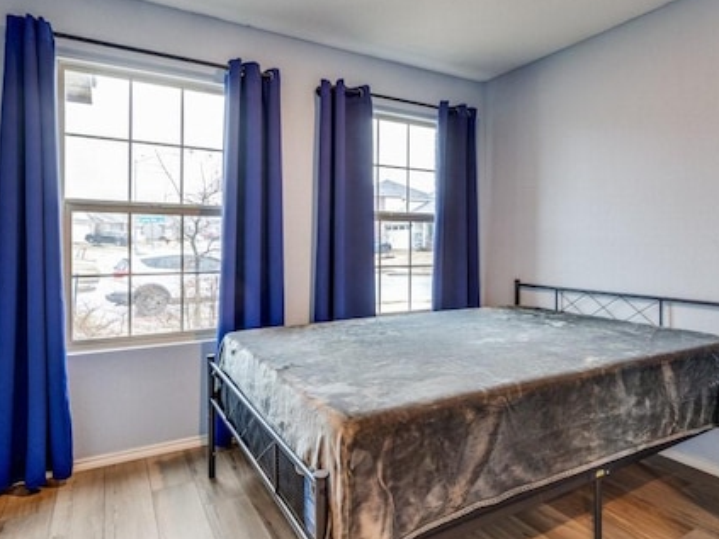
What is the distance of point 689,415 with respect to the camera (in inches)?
83.5

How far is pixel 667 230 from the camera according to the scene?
2.70m

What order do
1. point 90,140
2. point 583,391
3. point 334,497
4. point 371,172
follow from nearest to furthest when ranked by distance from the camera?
point 334,497
point 583,391
point 90,140
point 371,172

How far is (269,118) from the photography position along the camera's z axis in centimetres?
313

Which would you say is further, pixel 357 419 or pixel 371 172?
pixel 371 172

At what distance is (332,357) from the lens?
2.26 metres

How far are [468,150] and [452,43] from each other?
0.87m

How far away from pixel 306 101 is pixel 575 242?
2036 millimetres

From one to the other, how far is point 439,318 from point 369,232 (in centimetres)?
77

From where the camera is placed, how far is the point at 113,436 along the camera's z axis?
9.79 feet

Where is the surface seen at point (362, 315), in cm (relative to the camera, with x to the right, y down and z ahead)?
(4, 31, 355)

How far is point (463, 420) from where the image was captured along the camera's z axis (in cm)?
161

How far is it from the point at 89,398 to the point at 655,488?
9.68 feet

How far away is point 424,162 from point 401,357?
2.15m

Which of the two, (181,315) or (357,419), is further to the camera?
(181,315)

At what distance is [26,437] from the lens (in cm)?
273

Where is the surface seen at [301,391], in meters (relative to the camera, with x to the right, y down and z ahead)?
(-0.18, 0.41, 1.78)

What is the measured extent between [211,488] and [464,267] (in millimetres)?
2278

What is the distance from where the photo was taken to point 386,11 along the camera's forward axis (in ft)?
9.45

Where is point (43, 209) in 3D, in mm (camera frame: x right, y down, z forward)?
(-1501, -297, 2669)

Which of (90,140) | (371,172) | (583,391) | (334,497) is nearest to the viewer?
(334,497)

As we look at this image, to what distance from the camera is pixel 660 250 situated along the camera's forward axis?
2.74m

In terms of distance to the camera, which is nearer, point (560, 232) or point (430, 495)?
point (430, 495)
